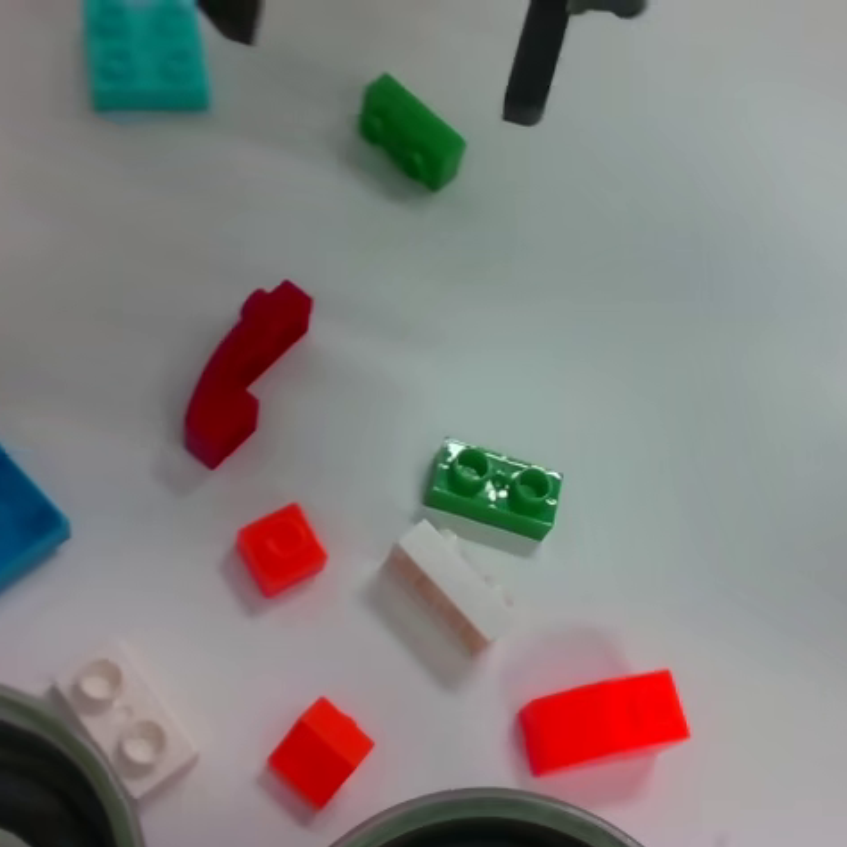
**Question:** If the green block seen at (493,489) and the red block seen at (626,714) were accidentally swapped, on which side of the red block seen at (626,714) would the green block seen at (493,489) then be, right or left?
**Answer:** Right.

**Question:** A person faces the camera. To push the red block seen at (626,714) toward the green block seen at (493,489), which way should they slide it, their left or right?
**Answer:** Right.

